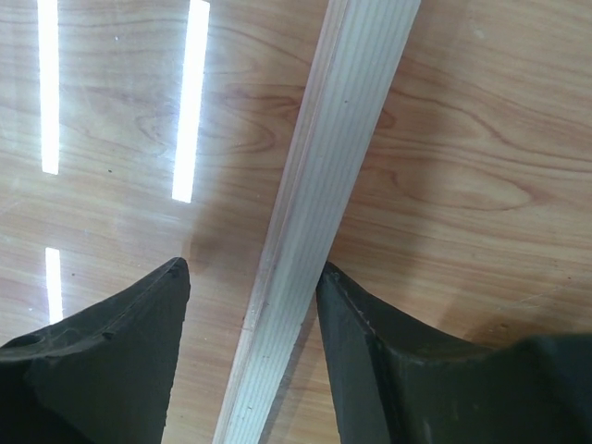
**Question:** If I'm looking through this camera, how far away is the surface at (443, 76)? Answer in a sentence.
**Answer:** Seen from the camera, the surface at (443, 76) lies at a depth of 11.5 cm.

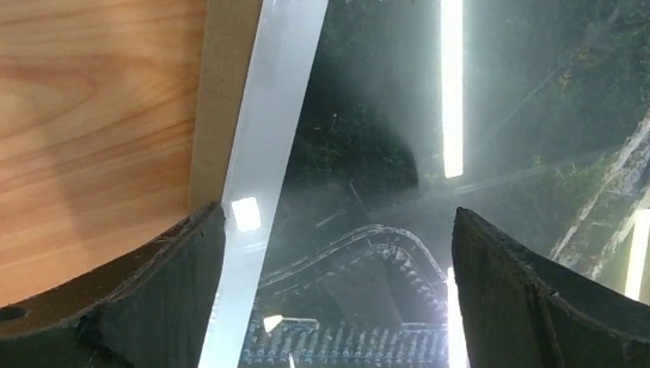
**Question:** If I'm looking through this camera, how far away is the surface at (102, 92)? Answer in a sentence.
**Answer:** Seen from the camera, the surface at (102, 92) lies at a depth of 13.5 cm.

